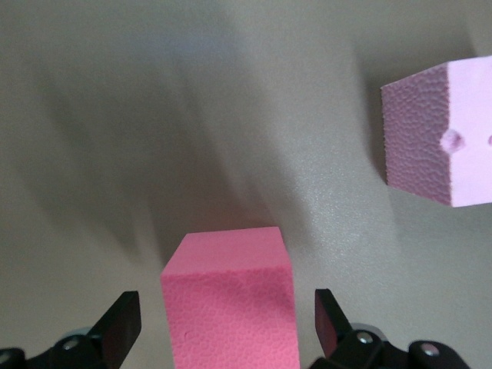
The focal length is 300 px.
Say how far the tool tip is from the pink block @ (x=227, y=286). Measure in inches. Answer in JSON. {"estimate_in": 1.5}
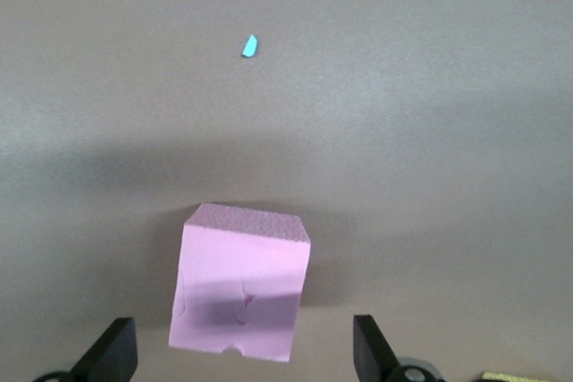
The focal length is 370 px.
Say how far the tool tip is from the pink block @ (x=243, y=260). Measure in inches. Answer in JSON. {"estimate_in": 1.1}
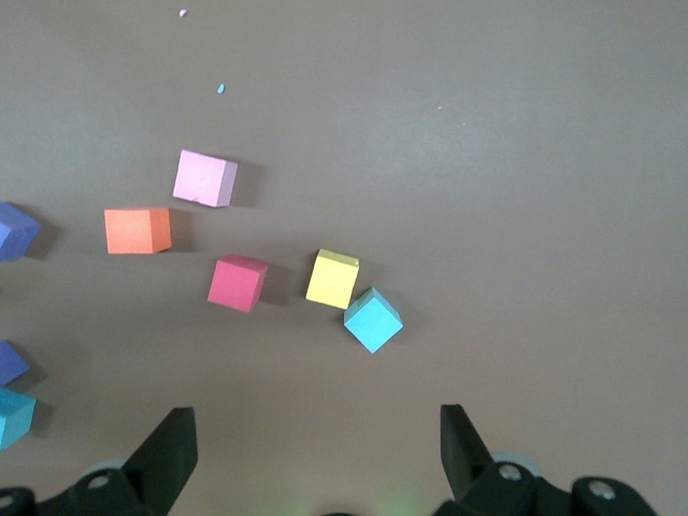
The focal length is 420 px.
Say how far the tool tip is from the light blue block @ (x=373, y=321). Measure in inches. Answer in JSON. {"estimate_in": 16.2}
